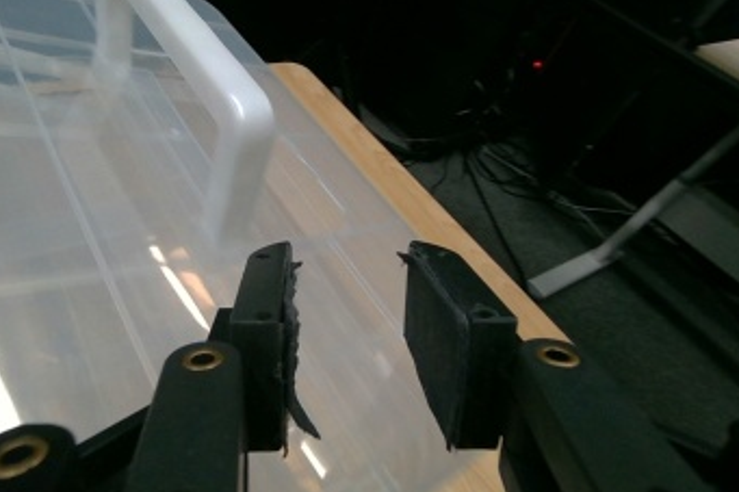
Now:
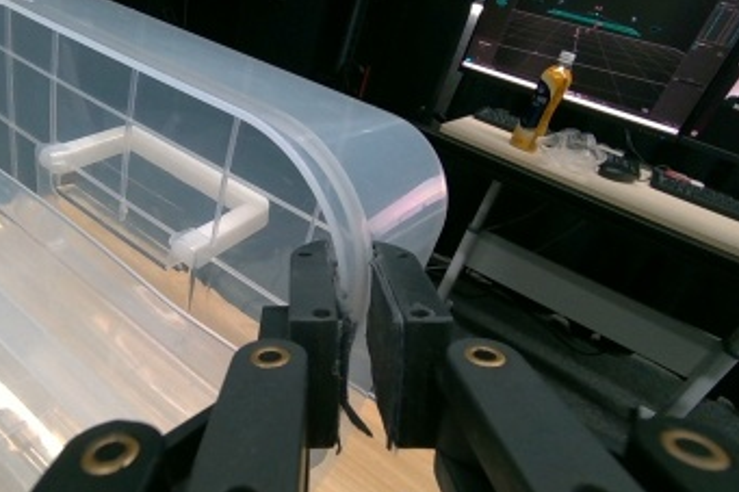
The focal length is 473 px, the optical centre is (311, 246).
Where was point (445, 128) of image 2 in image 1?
[702, 51]
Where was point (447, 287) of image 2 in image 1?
[623, 237]
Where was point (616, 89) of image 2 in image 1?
out of view
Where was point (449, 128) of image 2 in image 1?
[708, 52]
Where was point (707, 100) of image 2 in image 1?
out of view
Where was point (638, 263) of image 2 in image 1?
out of view
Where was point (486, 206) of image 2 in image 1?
[715, 155]
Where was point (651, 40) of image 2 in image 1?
out of view
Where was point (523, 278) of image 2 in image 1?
[727, 249]
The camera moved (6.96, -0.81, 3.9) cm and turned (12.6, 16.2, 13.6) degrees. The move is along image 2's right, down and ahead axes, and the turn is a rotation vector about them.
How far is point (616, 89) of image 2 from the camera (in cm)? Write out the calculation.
In image 1: out of view, so can't triangulate
Estimated depth ≈ 125.4 cm
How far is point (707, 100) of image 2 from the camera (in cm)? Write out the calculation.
In image 1: out of view, so can't triangulate
Estimated depth ≈ 117.4 cm
